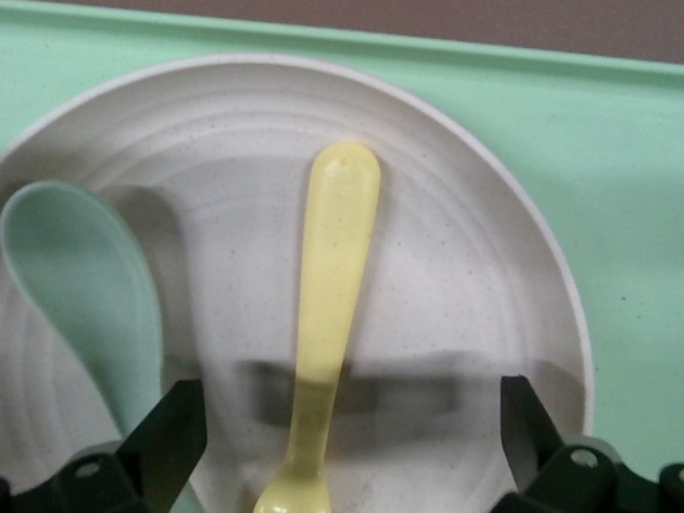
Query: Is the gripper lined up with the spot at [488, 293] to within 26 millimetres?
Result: no
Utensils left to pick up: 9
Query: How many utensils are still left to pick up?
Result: There are 9 utensils left to pick up.
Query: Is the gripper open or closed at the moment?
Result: The gripper is open, with its two fingers spread apart.
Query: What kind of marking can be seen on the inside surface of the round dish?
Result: Faint concentric rings and small specks
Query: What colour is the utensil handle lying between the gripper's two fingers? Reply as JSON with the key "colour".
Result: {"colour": "yellow"}
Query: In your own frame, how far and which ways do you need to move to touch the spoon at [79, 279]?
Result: 79 millimetres left, then 39 millimetres up, then 13 millimetres back
